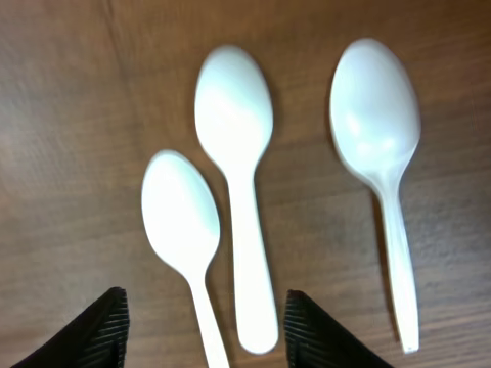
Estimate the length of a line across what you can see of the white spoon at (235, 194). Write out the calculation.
Physical size ≈ 15.3 cm
Edge pixels: (232, 47), (239, 340)
Size in the image = √((239 − 232)² + (340 − 47)²) = 293 px
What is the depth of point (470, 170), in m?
0.156
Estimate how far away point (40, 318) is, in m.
0.190
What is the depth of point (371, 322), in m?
0.184
